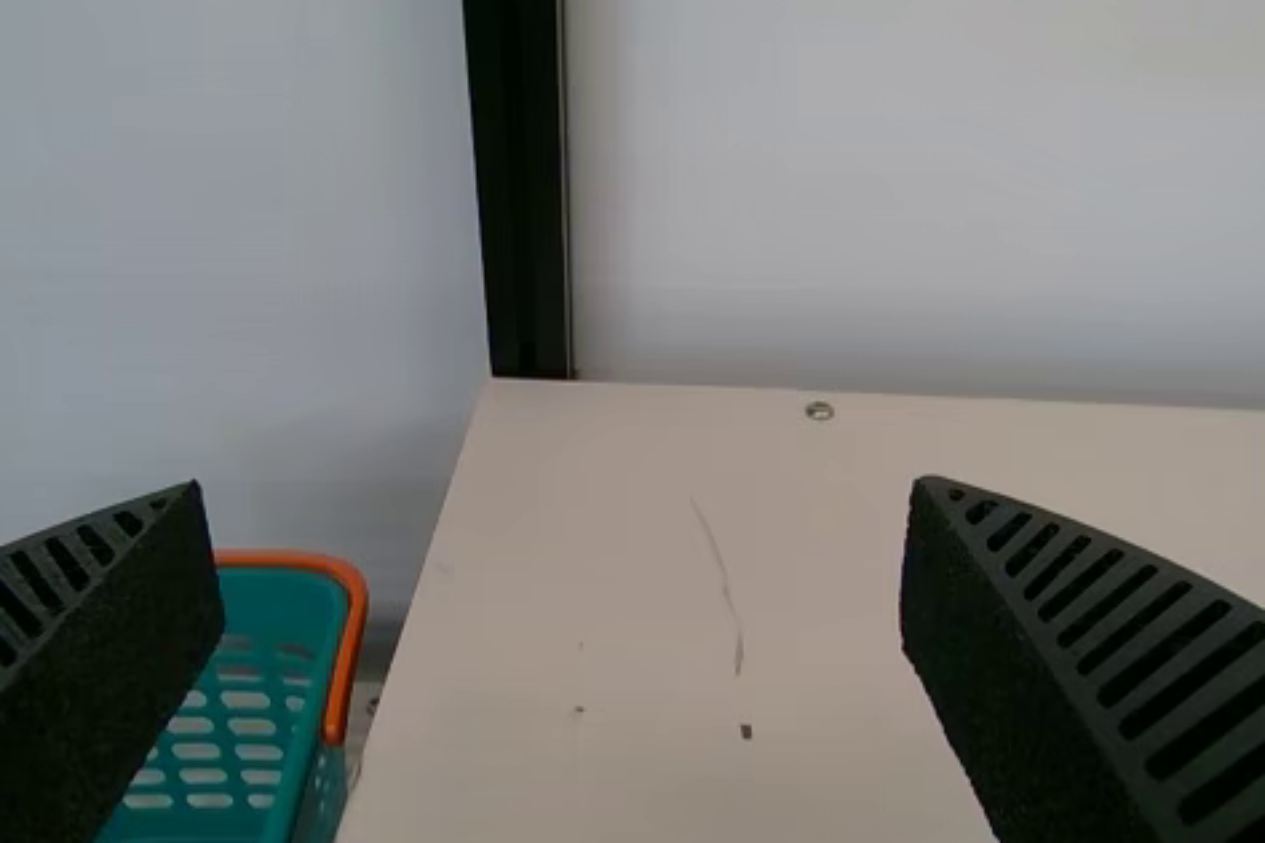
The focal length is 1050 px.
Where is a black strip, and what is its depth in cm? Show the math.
Pixel: (528, 33)
Endpoints: (473, 126), (561, 124)
Size in pixels = sqrt((561 - 473)^2 + (126 - 124)^2) = 88 px
Physical size: about 3.9 cm
Distance = focal length * physical size / size in pixels = 1050 * 3.9 / 88 = 46.5 cm
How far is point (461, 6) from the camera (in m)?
0.469
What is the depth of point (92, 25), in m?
0.479
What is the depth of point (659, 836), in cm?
32.8
